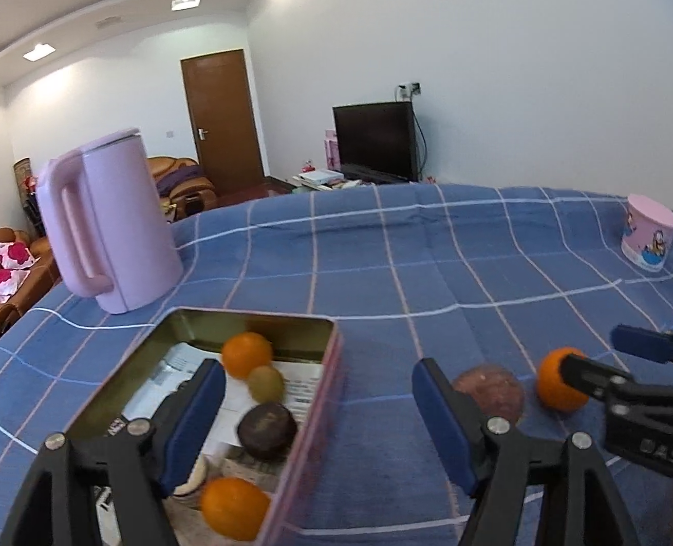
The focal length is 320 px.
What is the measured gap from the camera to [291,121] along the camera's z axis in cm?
305.1

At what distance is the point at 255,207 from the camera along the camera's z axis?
429mm

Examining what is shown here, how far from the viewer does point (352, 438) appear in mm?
175

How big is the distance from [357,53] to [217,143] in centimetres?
266.5

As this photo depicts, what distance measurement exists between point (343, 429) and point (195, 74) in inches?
176.48

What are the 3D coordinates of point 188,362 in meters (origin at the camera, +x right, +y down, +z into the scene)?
(-0.127, 0.077, 0.241)

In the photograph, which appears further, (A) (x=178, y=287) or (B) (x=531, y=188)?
(B) (x=531, y=188)

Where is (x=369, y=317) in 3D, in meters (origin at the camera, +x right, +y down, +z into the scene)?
(0.030, 0.040, 0.279)

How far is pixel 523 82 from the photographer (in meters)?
0.922

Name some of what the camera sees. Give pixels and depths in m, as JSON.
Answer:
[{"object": "dark fruit", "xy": [267, 430], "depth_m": 0.158}, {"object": "kiwi", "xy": [266, 383], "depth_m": 0.195}, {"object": "lilac kettle", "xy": [107, 228], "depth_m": 0.283}]

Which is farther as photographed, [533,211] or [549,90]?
[549,90]

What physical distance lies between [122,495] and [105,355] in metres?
0.289

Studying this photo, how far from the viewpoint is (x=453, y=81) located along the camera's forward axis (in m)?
1.237

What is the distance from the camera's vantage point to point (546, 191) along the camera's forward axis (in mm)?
395

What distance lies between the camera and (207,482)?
125mm

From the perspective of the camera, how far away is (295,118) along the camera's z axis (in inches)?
116.00

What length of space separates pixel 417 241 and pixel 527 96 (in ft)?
3.621
